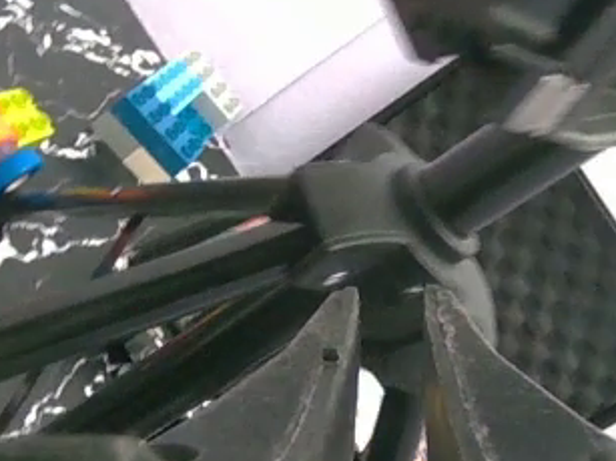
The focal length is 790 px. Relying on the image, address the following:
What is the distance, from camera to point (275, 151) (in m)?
0.677

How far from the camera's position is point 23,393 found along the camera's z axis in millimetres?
400

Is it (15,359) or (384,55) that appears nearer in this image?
(15,359)

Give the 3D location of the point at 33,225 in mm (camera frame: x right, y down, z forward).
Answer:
(-155, -3, 468)

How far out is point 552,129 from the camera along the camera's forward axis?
11.2 centimetres

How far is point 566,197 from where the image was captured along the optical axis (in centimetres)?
57.7

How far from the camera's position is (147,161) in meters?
0.564

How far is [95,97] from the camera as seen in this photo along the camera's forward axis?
1.920 feet

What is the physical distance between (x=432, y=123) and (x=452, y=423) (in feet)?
1.751

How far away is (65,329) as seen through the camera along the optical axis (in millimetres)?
156

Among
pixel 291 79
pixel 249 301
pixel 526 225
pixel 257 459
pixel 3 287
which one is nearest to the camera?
pixel 257 459

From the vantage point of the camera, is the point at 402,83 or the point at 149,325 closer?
the point at 149,325

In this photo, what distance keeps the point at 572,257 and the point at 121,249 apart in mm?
330

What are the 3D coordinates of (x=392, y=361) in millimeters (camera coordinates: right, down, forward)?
(17, 27, 160)

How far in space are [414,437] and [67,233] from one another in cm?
34.0

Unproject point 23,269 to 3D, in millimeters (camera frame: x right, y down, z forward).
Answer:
(-152, 21, 444)

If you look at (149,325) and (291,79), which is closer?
(149,325)

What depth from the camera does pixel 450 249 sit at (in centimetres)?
16.8

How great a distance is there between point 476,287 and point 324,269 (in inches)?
1.58

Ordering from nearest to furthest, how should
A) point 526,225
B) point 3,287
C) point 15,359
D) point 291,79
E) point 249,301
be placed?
point 15,359 → point 249,301 → point 3,287 → point 526,225 → point 291,79

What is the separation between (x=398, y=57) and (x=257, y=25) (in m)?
0.126

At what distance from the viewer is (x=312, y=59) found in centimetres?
64.9

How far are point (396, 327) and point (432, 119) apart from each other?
18.23 inches
